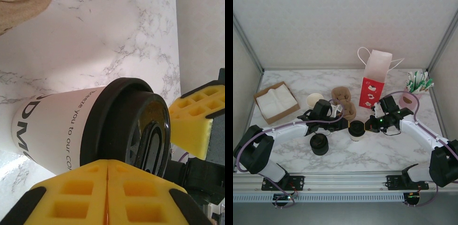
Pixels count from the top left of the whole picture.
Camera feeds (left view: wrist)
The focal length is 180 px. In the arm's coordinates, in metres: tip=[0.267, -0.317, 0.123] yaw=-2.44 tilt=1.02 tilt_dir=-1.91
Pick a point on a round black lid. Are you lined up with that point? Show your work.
Round black lid: at (137, 126)
Going straight down, the gripper lands at: (61, 155)
Error right in the image ≈ 0.021 m
Error up in the image ≈ 0.020 m
Image right, in the arm's axes = (cos(yaw), sin(yaw)) = (cos(-2.44), sin(-2.44)) = (-0.764, -0.645)
Image up, in the arm's axes = (-sin(yaw), cos(yaw)) = (0.645, -0.764)
Move = error right · image right + error up · image up = 0.021 · (-0.764, -0.645) + 0.020 · (0.645, -0.764) = (-0.003, -0.029) m
New position = tip + move = (0.267, -0.317) + (-0.003, -0.029) = (0.264, -0.346) m
Length of the move = √((-0.003)² + (-0.029)²) = 0.029 m
Lined up (within 0.02 m)? 0.029 ≥ 0.02, so no
